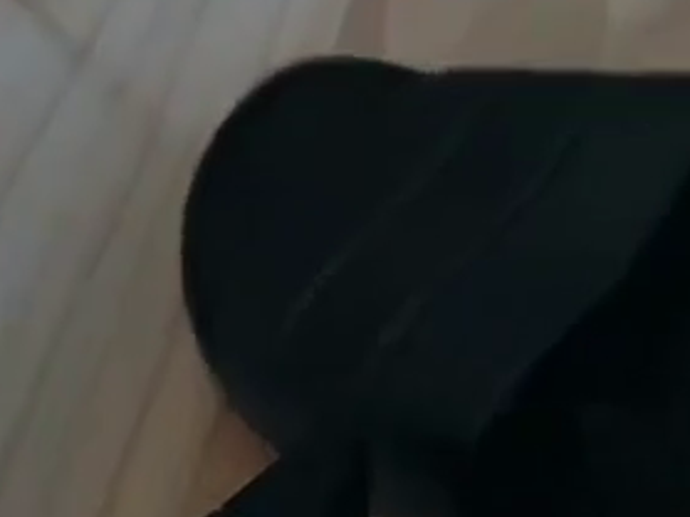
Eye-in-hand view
Input: Need the closer of the surface at <654, 498> and the sole at pixel <394, 268> to the camera.
Output: surface at <654, 498>
Input: depth of the surface at <419, 310>
(Unit: centimetres) Round it. Digits only.
Output: 14
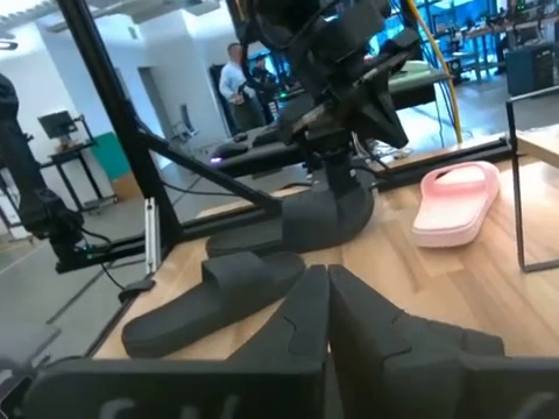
Input: Need the closer of the surface at <419, 343> and the surface at <504, 33> to the camera.
Output: surface at <419, 343>
Input: depth of the surface at <423, 334>
(Unit: centimetres) Round it. Digits only.
Output: 6
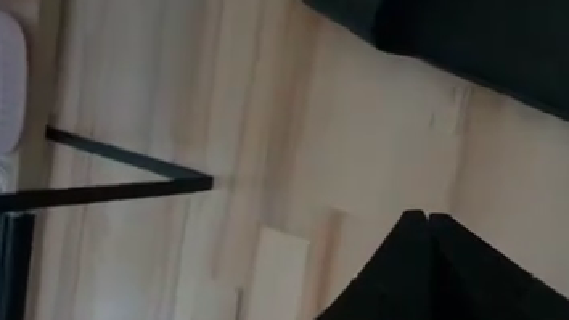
Input: Need the closer of the surface at <413, 172> and the surface at <122, 272> to the camera.
Output: surface at <413, 172>
Input: depth of the surface at <84, 58>
(Unit: centimetres) Round it. Digits only.
Output: 50
